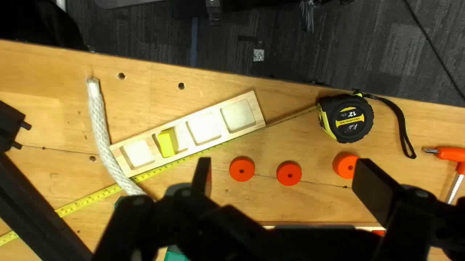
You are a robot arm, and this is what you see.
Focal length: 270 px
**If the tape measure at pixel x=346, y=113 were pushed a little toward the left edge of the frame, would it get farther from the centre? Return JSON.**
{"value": "no"}

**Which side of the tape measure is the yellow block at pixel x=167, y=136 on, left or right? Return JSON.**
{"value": "left"}

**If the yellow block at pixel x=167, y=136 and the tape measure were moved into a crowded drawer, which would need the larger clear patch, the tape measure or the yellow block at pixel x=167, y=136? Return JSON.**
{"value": "the tape measure"}

